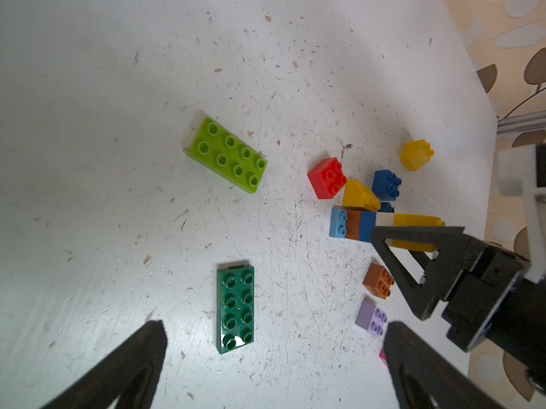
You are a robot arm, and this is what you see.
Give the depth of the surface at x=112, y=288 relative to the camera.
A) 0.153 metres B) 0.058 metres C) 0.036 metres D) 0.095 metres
A
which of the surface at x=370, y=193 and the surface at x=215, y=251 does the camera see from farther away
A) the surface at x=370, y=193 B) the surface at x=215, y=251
A
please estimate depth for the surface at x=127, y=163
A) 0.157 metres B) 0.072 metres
A
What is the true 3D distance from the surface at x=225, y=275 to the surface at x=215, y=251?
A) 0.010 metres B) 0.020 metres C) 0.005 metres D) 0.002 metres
B
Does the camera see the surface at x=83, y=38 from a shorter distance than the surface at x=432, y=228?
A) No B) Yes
B
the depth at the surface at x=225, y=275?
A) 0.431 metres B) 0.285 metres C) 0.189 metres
C
